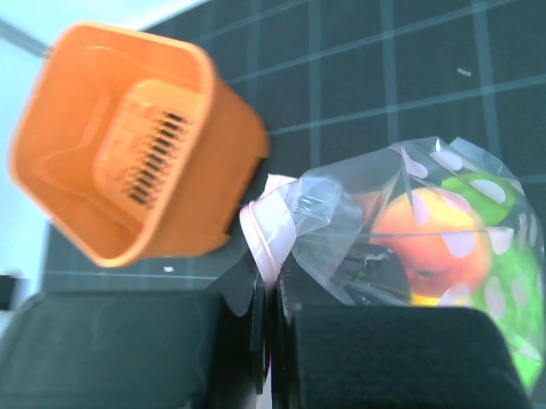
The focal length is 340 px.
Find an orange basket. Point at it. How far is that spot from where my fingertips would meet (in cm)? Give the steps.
Where the fingertips would meet: at (268, 244), depth ≈ 14.9 cm
Orange basket: at (139, 151), depth ≈ 61.0 cm
Ahead = object depth - fingertip depth = 61.0 - 14.9 = 46.1 cm
Right of the fingertips ≈ -24.4 cm
Down from the fingertips ≈ -11.5 cm
Straight-line distance = √(ahead² + right² + down²) = √(46.1² + (-24.4)² + (-11.5)²) = 53.4 cm
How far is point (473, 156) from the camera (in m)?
0.361
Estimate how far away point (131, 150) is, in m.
0.619
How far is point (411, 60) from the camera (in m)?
0.422
